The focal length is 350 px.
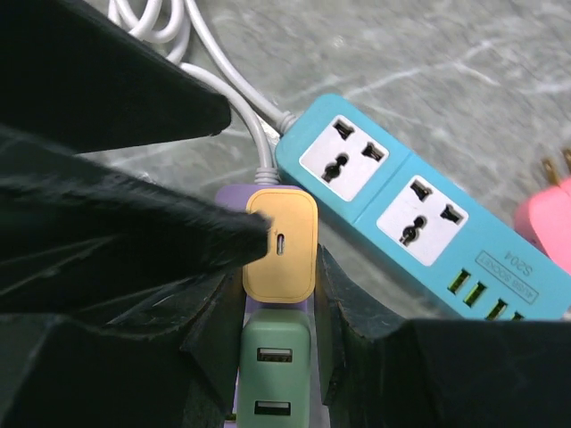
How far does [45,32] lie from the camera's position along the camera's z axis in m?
0.089

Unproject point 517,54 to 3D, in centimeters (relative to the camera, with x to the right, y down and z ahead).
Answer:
(13.7, -9.5, 21.0)

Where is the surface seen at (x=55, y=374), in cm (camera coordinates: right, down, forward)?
(-2.6, 1.8, 3.9)

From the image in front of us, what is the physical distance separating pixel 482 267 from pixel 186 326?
148 mm

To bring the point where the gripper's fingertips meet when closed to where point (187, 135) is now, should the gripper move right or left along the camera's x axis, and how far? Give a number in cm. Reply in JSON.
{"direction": "left", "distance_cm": 3.2}

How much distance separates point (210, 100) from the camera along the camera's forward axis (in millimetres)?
117

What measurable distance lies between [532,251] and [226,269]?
0.505ft

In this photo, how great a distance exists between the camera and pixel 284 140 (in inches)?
7.07

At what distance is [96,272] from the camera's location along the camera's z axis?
0.067 m

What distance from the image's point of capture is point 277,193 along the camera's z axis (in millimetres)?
131

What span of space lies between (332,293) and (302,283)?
33 mm

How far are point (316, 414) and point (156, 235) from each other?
0.555ft

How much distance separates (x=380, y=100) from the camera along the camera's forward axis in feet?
0.693

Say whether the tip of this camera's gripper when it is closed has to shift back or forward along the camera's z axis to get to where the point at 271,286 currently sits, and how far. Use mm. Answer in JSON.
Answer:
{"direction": "back", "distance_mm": 22}

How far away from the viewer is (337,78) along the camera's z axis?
0.214 meters

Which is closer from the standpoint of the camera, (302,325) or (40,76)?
(40,76)

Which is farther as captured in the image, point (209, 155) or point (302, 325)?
point (209, 155)

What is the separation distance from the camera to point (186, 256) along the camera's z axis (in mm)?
75

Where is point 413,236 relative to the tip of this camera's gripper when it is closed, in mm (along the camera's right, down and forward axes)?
(65, -6, 22)

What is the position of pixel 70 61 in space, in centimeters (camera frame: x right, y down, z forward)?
(-6.1, -4.1, 9.5)

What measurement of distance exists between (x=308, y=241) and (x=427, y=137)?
0.121m

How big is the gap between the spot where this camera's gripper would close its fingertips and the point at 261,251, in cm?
6.2

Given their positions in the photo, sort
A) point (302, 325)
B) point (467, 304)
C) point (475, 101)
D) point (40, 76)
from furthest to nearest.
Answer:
point (475, 101) > point (467, 304) > point (302, 325) > point (40, 76)

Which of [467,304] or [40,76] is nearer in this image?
[40,76]

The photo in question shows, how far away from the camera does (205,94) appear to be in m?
0.116

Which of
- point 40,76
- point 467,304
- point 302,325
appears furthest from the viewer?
point 467,304

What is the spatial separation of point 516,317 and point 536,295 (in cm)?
1.4
